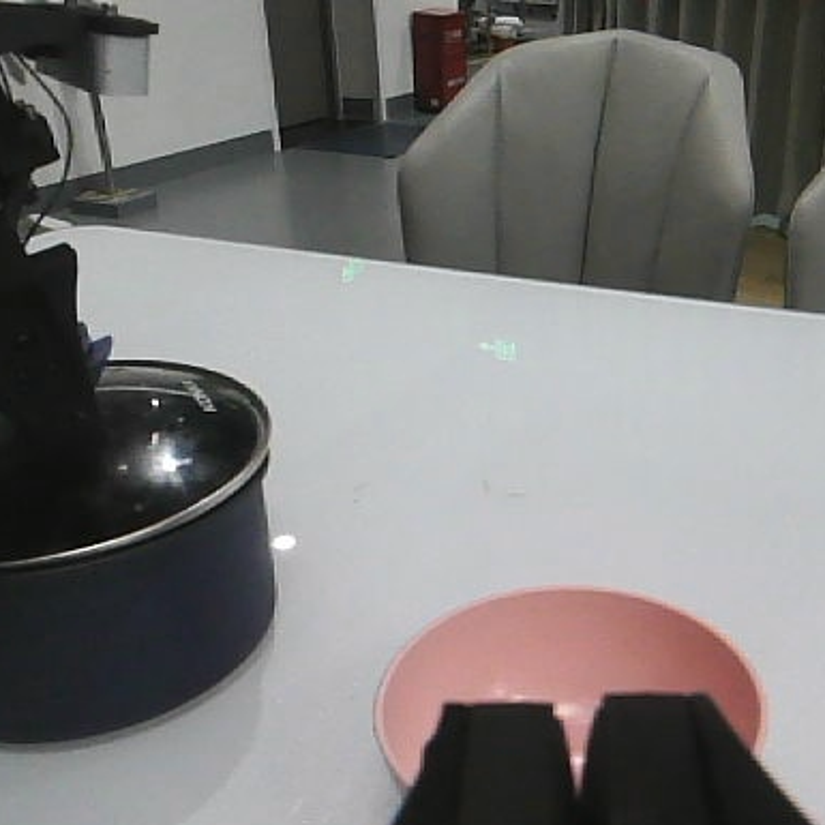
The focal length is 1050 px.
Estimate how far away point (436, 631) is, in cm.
40.7
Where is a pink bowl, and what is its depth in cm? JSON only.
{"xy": [562, 643], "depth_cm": 42.8}
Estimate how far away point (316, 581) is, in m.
0.534
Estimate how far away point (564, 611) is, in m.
0.431
